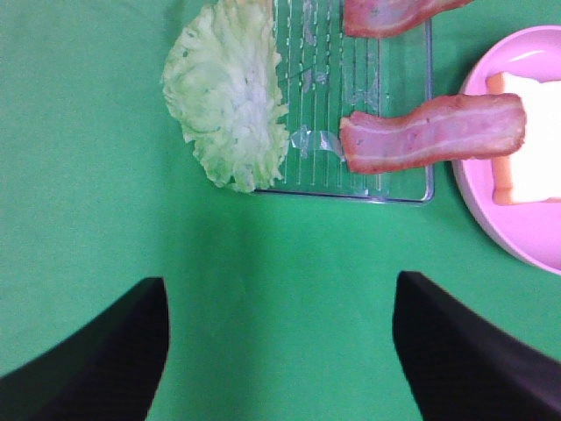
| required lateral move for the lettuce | Left |
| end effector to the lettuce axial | 16 cm |
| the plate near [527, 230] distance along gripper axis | 23 cm |
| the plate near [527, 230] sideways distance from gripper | 21 cm to the right |
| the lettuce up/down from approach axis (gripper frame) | 4 cm up |
